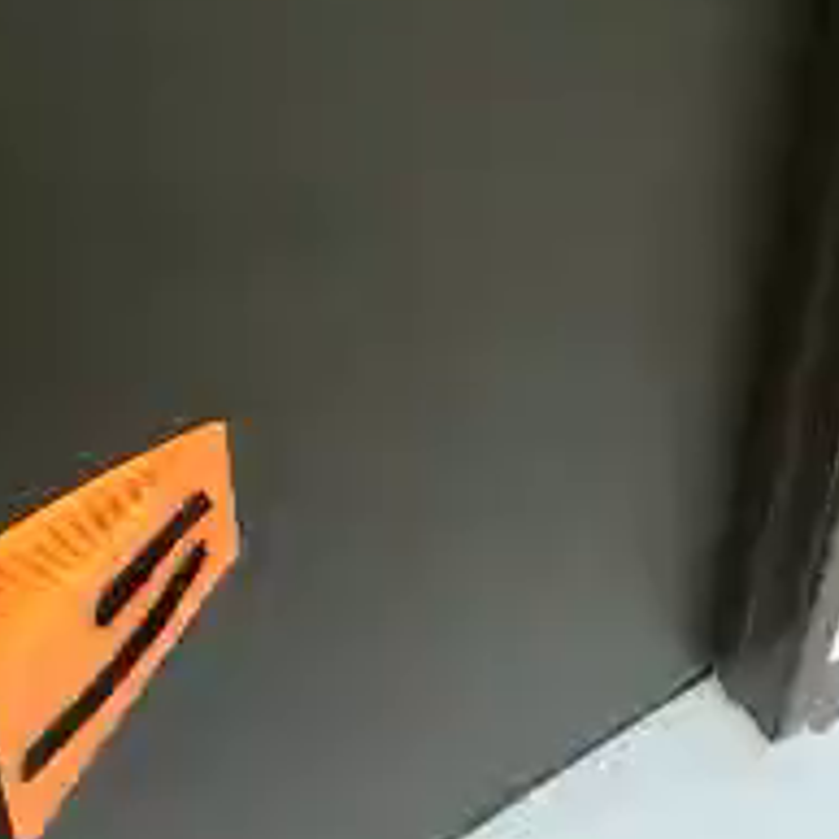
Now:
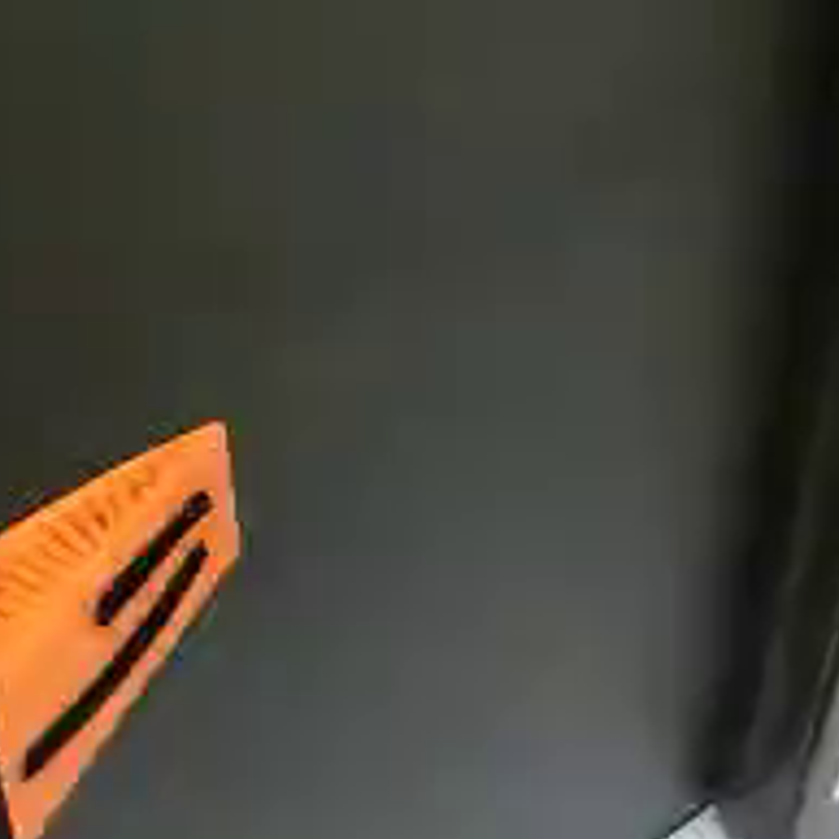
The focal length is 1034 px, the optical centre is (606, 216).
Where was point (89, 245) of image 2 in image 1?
[133, 32]
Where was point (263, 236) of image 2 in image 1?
[294, 38]
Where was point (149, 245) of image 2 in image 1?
[189, 37]
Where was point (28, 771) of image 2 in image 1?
on the gripper
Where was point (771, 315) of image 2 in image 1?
[775, 164]
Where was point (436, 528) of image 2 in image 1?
[455, 355]
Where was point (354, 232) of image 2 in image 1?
[379, 41]
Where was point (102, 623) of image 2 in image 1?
on the gripper
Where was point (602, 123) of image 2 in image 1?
out of view
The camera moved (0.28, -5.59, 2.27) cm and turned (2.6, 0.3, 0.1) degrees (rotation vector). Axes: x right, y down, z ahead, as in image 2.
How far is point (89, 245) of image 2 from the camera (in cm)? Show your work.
Match in image 1: (133, 32)
Lens distortion: small
With the camera's turn undone = (133, 32) rotated by (-2.6, -0.3, -0.1) degrees = (129, 80)
Parallax in y = 80 − 245 = -165 px
Pixels from centre = 80 − 216 = -136 px
Depth = (focal length × move down − pixels from centre × move ahead) / parallax = (1034 × (-5.59) − (-136) × 2.27) / (-165) = (-5780.06 − (-308.72)) / (-165) = -5471.34 / (-165) = 33.2 cm
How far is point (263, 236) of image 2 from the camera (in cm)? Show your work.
Match in image 1: (294, 38)
Lens distortion: small
With the camera's turn undone = (294, 38) rotated by (-2.6, -0.3, -0.1) degrees = (290, 86)
Parallax in y = 86 − 236 = -150 px
Pixels from centre = 86 − 216 = -130 px
Depth = (focal length × move down − pixels from centre × move ahead) / parallax = (1034 × (-5.59) − (-130) × 2.27) / (-150) = (-5780.06 − (-295.1)) / (-150) = -5484.96 / (-150) = 36.6 cm
